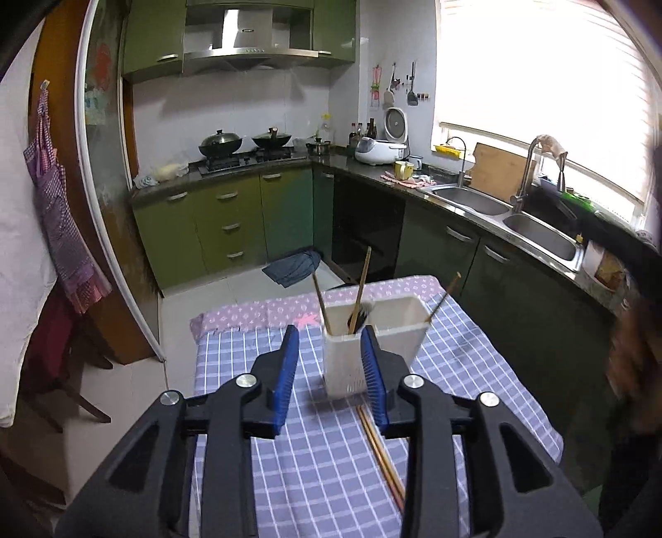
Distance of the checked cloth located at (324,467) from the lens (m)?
0.28m.
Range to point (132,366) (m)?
1.09m.
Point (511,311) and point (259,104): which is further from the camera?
Point (259,104).
